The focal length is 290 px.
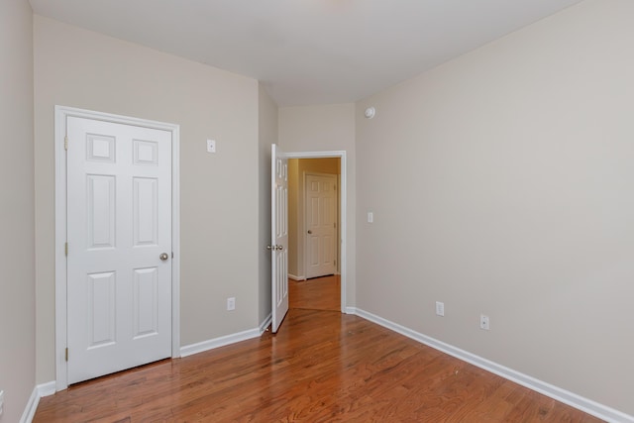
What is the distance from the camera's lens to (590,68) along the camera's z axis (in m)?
1.82

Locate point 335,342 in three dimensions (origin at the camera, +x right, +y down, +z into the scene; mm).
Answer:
(177, 1265, 2826)

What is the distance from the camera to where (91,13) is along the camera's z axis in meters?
1.94

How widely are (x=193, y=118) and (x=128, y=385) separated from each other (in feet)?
7.09

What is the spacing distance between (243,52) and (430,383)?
2991 mm

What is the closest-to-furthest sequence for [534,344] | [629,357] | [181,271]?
[629,357]
[534,344]
[181,271]

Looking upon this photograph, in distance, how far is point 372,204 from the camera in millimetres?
3389

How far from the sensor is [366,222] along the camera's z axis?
11.4 feet

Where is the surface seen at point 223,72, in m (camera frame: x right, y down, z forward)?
(-0.88, -1.31, 2.76)

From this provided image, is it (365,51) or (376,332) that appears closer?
(365,51)

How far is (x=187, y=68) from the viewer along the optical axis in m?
2.57

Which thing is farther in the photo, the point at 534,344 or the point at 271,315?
the point at 271,315

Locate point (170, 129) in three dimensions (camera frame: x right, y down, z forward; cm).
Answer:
(-124, -70, 247)

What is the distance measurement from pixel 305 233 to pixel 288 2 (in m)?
3.81

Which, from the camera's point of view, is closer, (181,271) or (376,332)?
(181,271)

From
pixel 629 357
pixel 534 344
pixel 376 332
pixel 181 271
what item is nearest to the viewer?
pixel 629 357

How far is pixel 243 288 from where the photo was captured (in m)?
2.91

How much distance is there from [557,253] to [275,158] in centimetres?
247

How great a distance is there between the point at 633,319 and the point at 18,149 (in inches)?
142

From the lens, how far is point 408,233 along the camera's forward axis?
2.99 m

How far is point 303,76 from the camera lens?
289 cm

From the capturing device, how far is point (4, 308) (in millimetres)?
1430

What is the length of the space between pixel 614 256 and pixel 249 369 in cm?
260
